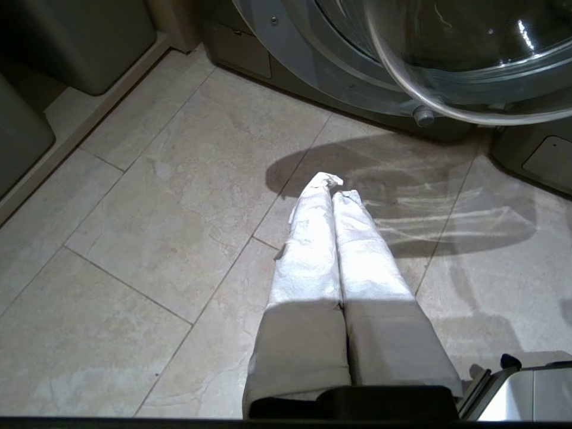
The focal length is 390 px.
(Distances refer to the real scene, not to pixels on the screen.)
Please compute the straight-line distance between the point at (34, 154) and the point at (44, 307).
roughly 318 mm
Please compute the straight-line distance between the point at (220, 72) and the point at (112, 136).
roughly 310 mm
Please compute the straight-line distance between the point at (261, 156) and the point at (146, 76).
roughly 403 mm
